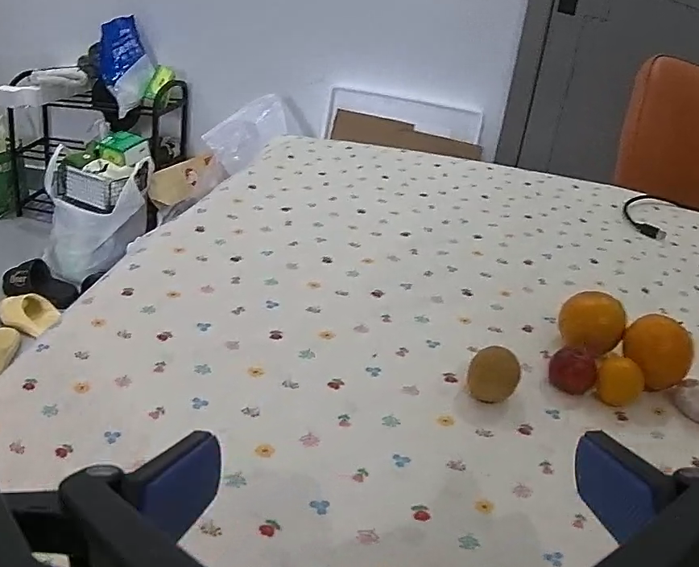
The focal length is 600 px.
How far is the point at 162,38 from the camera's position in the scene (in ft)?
5.944

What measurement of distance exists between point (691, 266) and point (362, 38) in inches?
58.26

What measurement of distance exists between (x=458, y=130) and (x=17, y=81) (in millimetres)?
1513

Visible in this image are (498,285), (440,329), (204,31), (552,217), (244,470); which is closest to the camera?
(244,470)

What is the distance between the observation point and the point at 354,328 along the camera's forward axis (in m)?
0.317

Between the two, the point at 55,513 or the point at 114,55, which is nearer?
the point at 55,513

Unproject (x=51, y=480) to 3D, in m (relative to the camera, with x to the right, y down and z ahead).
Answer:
(-0.116, 0.074, 0.201)

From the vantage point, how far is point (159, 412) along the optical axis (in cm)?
24.3

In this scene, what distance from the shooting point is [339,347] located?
0.300m

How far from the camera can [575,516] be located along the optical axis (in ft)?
0.706

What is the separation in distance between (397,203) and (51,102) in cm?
177.1

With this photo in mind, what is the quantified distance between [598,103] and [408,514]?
5.651 ft

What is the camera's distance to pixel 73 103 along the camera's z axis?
1.809 m

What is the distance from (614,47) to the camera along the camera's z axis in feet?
5.088

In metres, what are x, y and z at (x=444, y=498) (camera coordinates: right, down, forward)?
(0.036, 0.084, 0.221)

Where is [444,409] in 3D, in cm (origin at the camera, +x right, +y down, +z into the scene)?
(4.3, 5.8, 26.8)

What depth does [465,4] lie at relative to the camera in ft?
5.254

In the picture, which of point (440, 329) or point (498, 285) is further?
point (498, 285)

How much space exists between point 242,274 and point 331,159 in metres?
0.232

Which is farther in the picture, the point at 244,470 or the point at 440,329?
the point at 440,329

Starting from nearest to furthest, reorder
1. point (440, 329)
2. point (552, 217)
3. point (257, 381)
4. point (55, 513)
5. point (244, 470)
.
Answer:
point (55, 513) < point (244, 470) < point (257, 381) < point (440, 329) < point (552, 217)

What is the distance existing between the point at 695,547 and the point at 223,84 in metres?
1.964

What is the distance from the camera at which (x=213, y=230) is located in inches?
15.54
